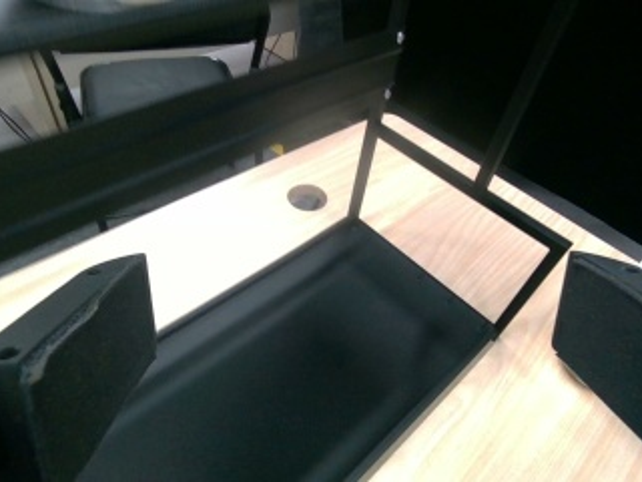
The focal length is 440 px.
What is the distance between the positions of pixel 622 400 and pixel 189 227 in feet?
1.409

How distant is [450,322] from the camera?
409 millimetres

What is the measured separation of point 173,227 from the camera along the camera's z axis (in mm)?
459

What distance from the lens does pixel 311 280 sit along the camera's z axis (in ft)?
1.392

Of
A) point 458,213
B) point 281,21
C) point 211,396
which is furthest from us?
point 281,21

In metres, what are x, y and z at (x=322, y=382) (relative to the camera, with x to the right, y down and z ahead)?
(0.000, 0.115, 0.353)

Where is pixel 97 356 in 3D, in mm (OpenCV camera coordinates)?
(-39, 20, 75)

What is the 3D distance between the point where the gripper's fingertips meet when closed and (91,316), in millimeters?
62

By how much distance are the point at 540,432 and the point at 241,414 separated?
0.781 feet

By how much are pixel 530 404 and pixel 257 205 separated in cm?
33.2

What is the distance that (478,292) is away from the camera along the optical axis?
44.4cm

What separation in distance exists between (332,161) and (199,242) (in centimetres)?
21.5

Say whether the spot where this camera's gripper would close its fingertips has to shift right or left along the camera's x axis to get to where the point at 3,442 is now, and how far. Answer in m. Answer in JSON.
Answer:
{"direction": "left", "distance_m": 0.051}

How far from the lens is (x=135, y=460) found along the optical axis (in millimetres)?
297

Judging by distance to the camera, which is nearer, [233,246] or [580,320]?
[580,320]

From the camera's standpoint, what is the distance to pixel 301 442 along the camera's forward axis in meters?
0.319

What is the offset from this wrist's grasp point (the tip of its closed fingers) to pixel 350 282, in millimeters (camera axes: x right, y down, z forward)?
(21, 33, 315)

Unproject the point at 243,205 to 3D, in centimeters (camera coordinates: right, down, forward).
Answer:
(-8.9, -4.0, 49.6)

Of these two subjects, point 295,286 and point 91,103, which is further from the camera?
point 91,103

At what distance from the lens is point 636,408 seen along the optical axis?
0.260ft

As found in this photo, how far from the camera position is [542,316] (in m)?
0.433

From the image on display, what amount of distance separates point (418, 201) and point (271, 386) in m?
0.295

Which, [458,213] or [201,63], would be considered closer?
[458,213]

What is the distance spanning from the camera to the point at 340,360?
36.9 cm

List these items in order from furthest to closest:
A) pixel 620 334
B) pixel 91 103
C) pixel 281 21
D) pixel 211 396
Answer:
1. pixel 281 21
2. pixel 91 103
3. pixel 211 396
4. pixel 620 334

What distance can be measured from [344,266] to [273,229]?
0.293 feet

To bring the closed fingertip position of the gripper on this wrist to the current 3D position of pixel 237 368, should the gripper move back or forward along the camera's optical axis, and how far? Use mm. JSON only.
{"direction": "forward", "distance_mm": 239}
